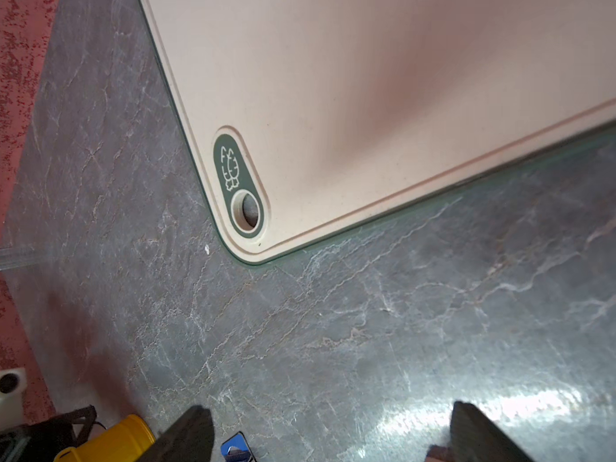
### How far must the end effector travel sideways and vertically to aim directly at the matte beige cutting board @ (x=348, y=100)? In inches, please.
right: 0.4 and up: 3.4

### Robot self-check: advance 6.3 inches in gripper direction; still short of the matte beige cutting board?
No

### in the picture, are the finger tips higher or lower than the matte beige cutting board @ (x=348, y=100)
Lower

